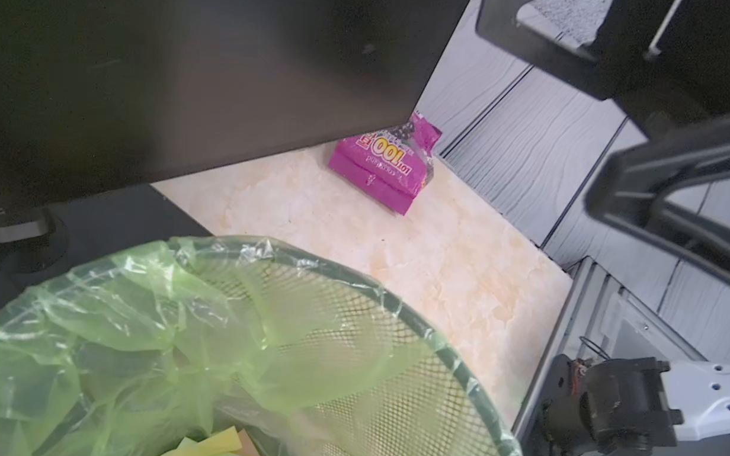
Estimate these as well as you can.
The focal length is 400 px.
| farther object (the surface at x=174, y=214 | the surface at x=265, y=193) | surface at x=265, y=193 |
| camera-to-surface at x=498, y=269 distance (centimeters) | 61.5 |
| the surface at x=368, y=32–the surface at x=646, y=74 distance (centimeters) | 14.6 |
| deeper of the surface at x=579, y=401 and the surface at x=368, y=32 | surface at x=579, y=401 |
| the surface at x=29, y=48 ↔ the surface at x=498, y=269 distance (centimeters) | 58.0 |
| depth to the surface at x=646, y=74 (centimeters) | 18.5 |
| depth at the surface at x=29, y=48 (centimeters) | 15.5 |
| 3D dist the surface at x=265, y=193 to the surface at x=174, y=214 (centimeters) | 11.7 |
